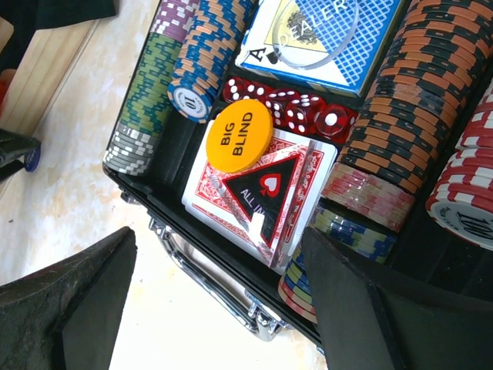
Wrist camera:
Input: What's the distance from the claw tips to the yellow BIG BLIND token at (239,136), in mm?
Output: 73 millimetres
